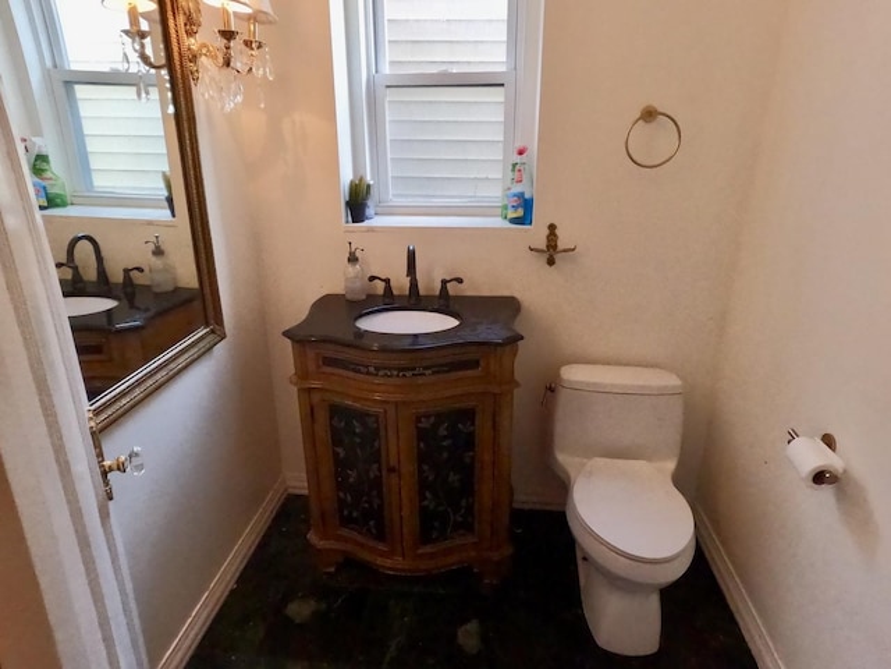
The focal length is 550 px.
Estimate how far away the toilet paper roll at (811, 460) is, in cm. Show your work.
Edge pixels: (791, 439), (837, 482)
Physical size: about 14.1 cm
Size in the image = sqrt((837 - 791)^2 + (482 - 439)^2) = 63 px
Distance = focal length * physical size / size in the image = 550 * 14.1 / 63 = 123.1 cm
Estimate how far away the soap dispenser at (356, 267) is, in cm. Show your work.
Edge pixels: (351, 241), (351, 300)
Physical size: about 20.3 cm
Size in the image = 300 - 241 = 59 px
Distance = focal length * physical size / size in the image = 550 * 20.3 / 59 = 189.2 cm
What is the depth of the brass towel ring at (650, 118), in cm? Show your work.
Edge pixels: (652, 104), (652, 169)
Physical size: about 19.6 cm
Size in the image = 169 - 104 = 65 px
Distance = focal length * physical size / size in the image = 550 * 19.6 / 65 = 165.8 cm
